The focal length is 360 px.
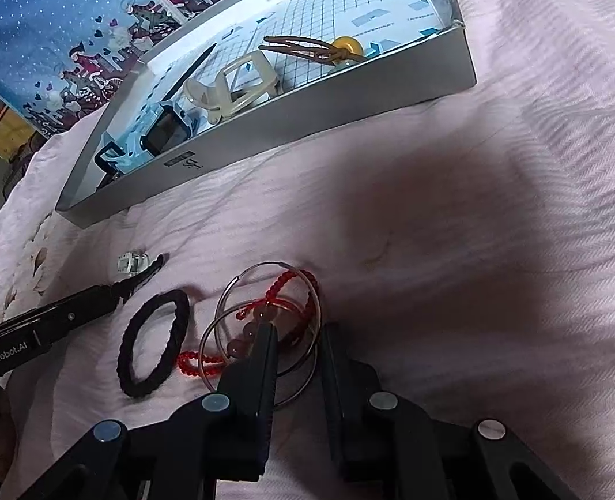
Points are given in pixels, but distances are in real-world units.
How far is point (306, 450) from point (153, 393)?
2.99 inches

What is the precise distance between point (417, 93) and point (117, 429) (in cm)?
16.4

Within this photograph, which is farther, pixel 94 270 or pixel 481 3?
pixel 94 270

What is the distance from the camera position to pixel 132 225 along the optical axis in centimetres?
23.1

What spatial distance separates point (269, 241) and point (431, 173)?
2.80 inches

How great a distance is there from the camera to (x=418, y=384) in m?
0.087

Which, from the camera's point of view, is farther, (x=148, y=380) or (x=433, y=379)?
(x=148, y=380)

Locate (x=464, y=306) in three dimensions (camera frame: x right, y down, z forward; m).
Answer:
(0.044, 0.016, 0.092)

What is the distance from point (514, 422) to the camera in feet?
0.223

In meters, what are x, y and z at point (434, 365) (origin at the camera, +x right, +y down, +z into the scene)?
(0.034, 0.031, 0.088)

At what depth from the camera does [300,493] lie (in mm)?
81

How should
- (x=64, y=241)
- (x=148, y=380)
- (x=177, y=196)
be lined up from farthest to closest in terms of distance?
(x=64, y=241) → (x=177, y=196) → (x=148, y=380)

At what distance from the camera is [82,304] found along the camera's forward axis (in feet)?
0.576

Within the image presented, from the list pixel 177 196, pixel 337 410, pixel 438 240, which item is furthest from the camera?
pixel 177 196

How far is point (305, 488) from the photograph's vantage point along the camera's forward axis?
0.267ft

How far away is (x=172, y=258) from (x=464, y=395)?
0.151 m

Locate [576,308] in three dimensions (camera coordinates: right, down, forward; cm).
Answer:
(7.1, 1.6, 7.3)

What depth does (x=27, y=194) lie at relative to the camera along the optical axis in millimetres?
432

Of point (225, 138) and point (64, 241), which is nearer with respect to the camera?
point (225, 138)

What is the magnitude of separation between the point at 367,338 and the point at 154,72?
0.442 metres

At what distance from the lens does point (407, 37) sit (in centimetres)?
17.6

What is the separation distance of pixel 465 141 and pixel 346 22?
15.3cm

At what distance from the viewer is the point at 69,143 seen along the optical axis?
47.3cm
